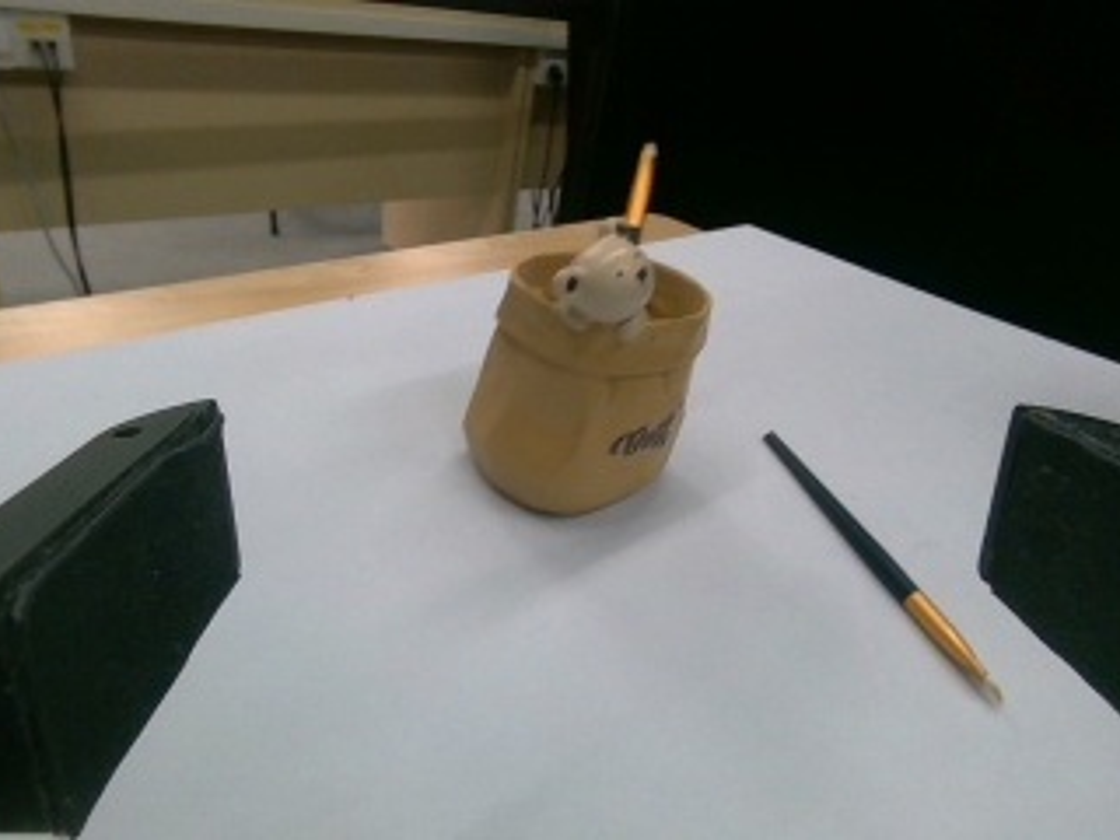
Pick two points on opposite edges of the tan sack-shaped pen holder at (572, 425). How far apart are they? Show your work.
Physical size ≈ 7.2 cm
Opposite edges: (488, 353), (679, 412)
Apparent size = sqrt((679 - 488)^2 + (412 - 353)^2) = 200 px
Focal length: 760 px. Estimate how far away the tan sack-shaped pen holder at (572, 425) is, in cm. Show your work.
Distance from the camera = focal length * physical size / apparent size = 760 * 7.2 / 200 = 27.4 cm
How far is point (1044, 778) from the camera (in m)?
0.211
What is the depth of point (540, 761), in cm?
19.4
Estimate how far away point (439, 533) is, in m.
0.264
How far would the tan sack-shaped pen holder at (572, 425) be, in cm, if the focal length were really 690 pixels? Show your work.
Distance from the camera = focal length * physical size / apparent size = 690 * 7.2 / 200 = 24.8 cm
